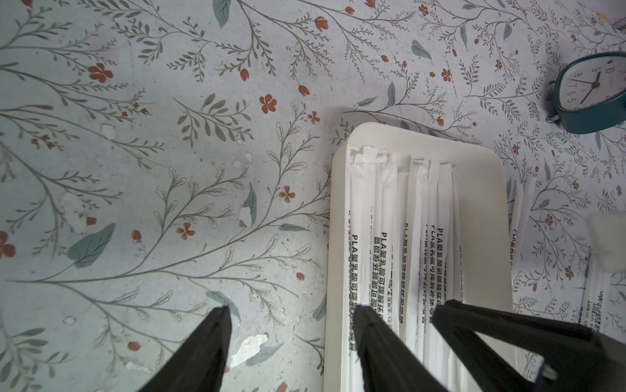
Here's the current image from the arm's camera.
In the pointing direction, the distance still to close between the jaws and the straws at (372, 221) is 11.1 cm.
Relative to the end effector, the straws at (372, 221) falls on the right.
